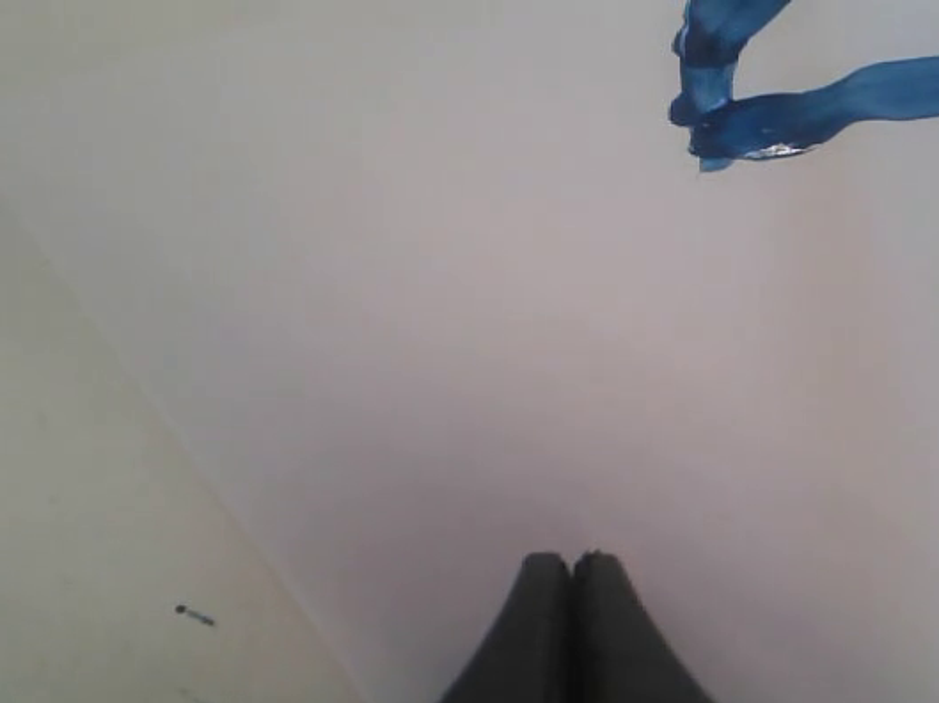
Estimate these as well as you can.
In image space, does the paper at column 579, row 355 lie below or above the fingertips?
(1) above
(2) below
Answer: 1
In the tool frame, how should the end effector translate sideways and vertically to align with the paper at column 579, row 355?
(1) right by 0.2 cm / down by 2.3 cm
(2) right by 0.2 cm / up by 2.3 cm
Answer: 2
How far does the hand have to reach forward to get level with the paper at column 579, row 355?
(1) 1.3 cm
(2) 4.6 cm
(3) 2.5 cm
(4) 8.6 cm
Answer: 2
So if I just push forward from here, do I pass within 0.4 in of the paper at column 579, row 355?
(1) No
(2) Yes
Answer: 1
